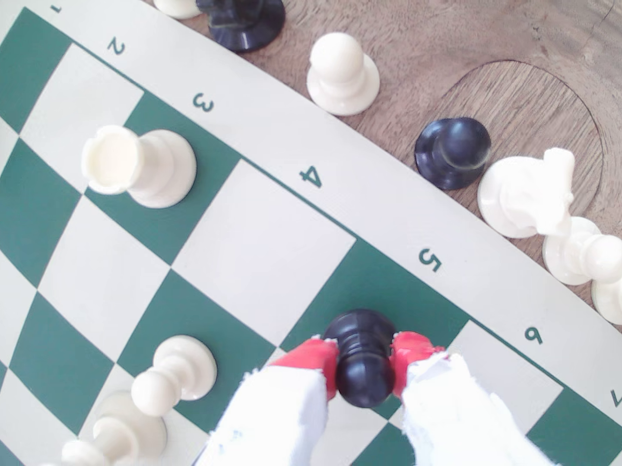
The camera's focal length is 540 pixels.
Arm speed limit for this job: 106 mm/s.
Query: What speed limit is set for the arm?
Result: 106 mm/s
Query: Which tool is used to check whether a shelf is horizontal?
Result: A spirit level
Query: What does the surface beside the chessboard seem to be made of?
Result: It seems to be made of wood, or something with a wood-grain finish.
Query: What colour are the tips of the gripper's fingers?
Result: Pinkish red
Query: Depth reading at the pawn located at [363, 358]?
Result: The pawn located at [363, 358] has a depth from the camera of 11.0 cm.
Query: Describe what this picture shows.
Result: A gripper with red-tipped fingers holds a black chess piece over a green and white board, with white pieces on the board and more black and white pieces lying beside it.
